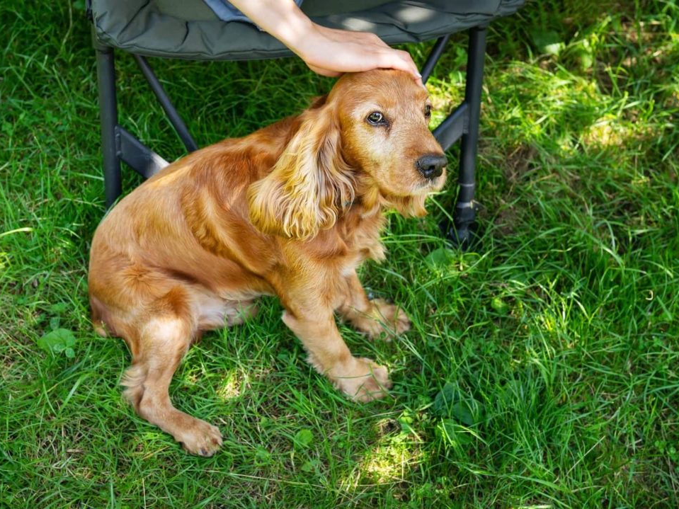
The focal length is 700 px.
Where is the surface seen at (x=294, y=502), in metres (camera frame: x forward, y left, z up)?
(2.80, 0.18, -0.99)

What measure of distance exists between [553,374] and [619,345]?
39cm

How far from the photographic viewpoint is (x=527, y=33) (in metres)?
3.96

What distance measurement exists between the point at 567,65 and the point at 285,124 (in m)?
2.12

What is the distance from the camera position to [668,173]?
3642mm

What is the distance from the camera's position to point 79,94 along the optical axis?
12.3ft

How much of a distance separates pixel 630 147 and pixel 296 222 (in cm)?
216

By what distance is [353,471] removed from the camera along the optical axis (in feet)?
9.38

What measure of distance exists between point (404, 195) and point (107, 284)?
4.14 ft

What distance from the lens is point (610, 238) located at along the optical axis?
3.46 m

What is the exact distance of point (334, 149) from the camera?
2.48 m

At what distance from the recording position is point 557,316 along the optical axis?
3.21 meters

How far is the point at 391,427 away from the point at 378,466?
20 cm

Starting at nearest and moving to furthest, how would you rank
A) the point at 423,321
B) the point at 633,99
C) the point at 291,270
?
the point at 291,270 → the point at 423,321 → the point at 633,99

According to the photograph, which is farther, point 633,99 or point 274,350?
point 633,99

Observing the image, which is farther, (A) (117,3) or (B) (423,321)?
(B) (423,321)

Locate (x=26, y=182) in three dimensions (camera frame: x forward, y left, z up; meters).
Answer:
(3.53, 1.57, 0.36)

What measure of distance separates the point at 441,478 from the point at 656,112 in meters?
2.33

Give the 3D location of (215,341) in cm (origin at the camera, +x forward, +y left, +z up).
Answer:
(318, 56, -40)

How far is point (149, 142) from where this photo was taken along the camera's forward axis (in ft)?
11.8

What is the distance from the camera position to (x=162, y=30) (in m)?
2.75

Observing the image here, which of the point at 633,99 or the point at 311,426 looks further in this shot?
the point at 633,99

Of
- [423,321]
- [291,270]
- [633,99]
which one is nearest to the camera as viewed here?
[291,270]
